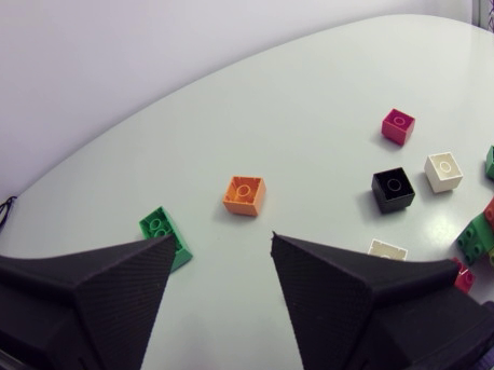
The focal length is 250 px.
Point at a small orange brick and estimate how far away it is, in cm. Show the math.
Position in the image: (244, 195)
Edge pixels: (241, 214), (246, 176)
Apparent span = sqrt((246 - 241)^2 + (214 - 176)^2) = 38 px
Real span ≈ 3.7 cm
Depth = focal length * real span / apparent span = 250 * 3.7 / 38 = 24.3 cm
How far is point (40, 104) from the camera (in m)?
0.411
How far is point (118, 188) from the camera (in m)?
0.341
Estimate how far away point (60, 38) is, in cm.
34.7
